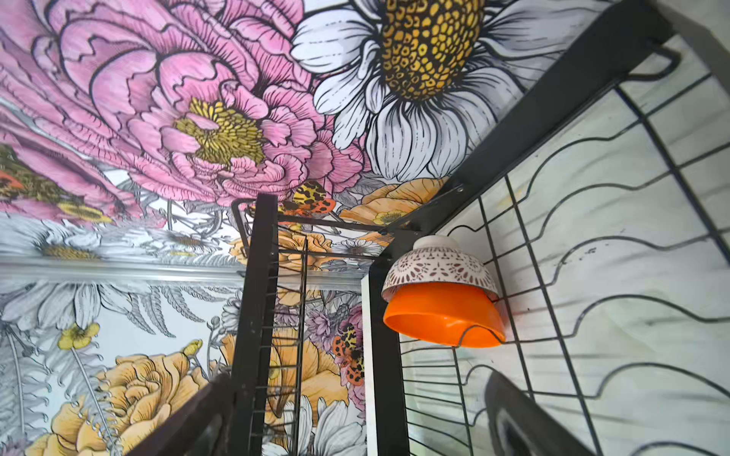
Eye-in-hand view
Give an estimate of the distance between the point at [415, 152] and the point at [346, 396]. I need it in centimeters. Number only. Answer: 62.3
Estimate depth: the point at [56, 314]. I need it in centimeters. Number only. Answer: 57.8
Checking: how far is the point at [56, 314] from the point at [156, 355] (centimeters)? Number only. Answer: 23.2
